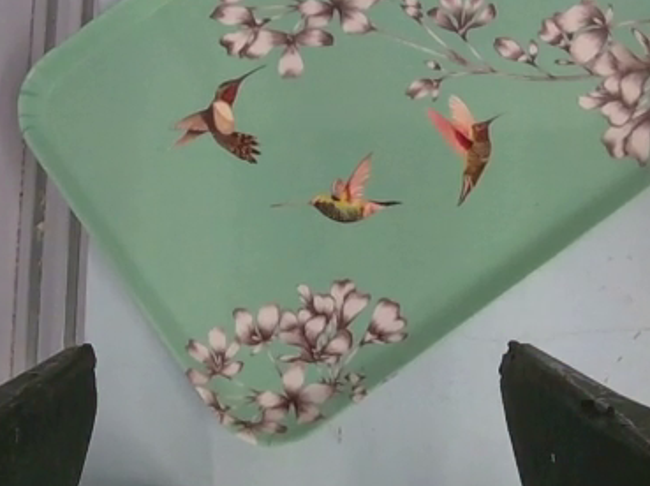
Seen from the camera, pixel [11, 148] lies at a depth of 480 mm.
Seen from the camera, pixel [164, 164] lies at a depth of 463 mm.
Seen from the camera, the tray near [266, 256] lies at a depth of 455 mm.
Seen from the camera, pixel [20, 0] lies at a depth of 489 mm.
Seen from the camera, pixel [14, 444] lies at a depth of 104 mm.
